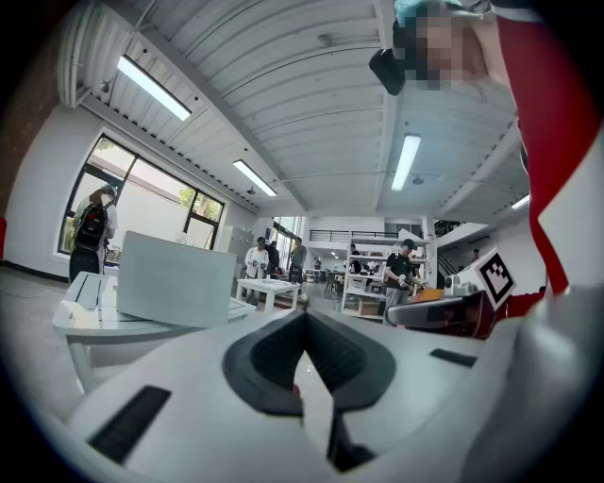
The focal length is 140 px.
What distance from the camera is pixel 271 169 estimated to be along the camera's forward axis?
2424 millimetres

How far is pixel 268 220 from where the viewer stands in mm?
4785

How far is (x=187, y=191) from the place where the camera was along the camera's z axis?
109.77 inches

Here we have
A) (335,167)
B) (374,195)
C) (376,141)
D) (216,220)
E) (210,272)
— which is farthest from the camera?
(216,220)

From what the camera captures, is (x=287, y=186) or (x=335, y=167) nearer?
(x=335, y=167)

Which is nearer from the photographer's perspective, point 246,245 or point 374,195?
point 374,195

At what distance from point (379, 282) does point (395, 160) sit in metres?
2.485

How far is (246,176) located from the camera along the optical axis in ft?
10.028

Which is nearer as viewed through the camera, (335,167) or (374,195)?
(335,167)

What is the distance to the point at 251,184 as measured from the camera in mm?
3371

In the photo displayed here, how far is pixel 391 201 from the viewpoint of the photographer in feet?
10.773

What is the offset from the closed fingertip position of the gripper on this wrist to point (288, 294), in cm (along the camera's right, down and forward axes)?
(-40.7, 134.2, 341.0)

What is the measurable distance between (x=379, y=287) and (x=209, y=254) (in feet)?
10.927

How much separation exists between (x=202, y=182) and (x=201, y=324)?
149.13 inches

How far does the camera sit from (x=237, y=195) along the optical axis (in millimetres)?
3921

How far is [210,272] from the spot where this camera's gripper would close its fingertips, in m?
0.402

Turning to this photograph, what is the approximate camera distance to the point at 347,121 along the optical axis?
1.503 meters

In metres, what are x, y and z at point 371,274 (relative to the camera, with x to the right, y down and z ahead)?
(1.496, 0.761, 2.940)

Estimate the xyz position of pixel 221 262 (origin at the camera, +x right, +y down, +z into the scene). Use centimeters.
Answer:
(-25.9, 6.9, 40.8)

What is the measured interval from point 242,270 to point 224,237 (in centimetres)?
100.5

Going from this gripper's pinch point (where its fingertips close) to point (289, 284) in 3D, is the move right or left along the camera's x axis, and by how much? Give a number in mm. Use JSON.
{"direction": "left", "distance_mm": 217}

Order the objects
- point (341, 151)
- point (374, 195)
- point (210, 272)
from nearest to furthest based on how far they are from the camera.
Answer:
point (210, 272) → point (341, 151) → point (374, 195)

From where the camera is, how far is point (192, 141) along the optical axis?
186.1 centimetres

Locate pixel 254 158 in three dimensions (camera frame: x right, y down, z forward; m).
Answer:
(-0.950, -1.576, 2.437)

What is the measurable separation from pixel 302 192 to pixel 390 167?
2101 mm

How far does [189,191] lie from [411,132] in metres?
4.515

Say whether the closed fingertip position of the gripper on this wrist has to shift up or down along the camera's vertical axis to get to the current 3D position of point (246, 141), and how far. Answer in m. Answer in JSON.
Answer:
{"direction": "up", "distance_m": 1.524}
